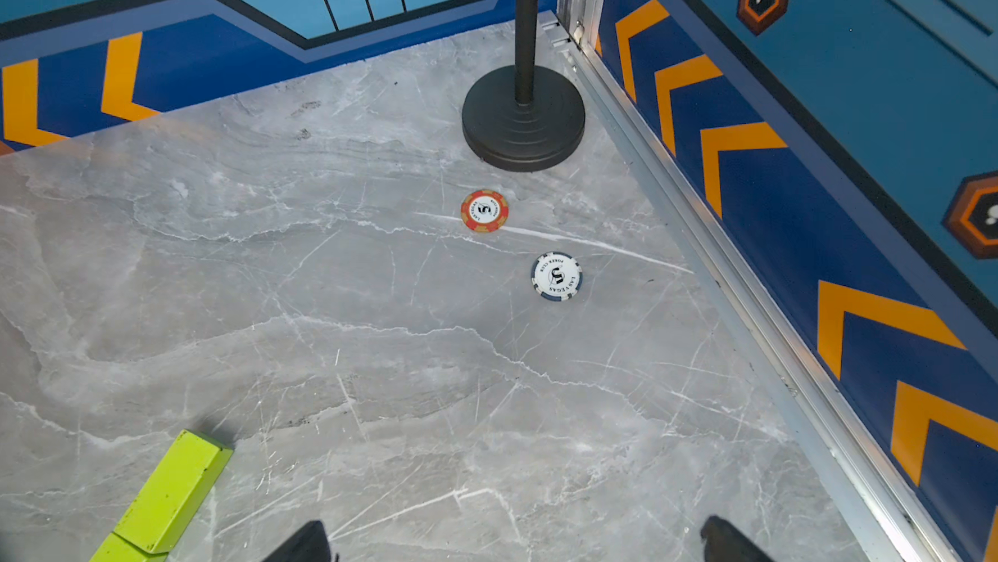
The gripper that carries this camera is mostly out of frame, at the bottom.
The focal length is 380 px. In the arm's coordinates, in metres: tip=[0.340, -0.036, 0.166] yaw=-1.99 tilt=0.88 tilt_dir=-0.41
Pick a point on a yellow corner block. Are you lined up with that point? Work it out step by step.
Yellow corner block: pixel (155, 520)
Where the gripper would land if lowered straight down: (521, 521)
Offset right in the picture ≈ -0.217 m
Offset up in the picture ≈ -0.002 m
Picture right, in the arm's axes = (cos(yaw), sin(yaw)) = (cos(-1.99), sin(-1.99)) = (-0.407, -0.913)
Picture up, in the arm's axes = (-sin(yaw), cos(yaw)) = (0.913, -0.407)
Move = offset right × picture right + offset up × picture up = -0.217 × (-0.407, -0.913) + (-0.002) × (0.913, -0.407) = (0.086, 0.199) m
Goal = tip + move = (0.340, -0.036) + (0.086, 0.199) = (0.426, 0.163) m
Distance to move = √(0.086² + 0.199²) = 0.217 m
Lined up (within 0.02 m)? 0.217 ≥ 0.02, so no
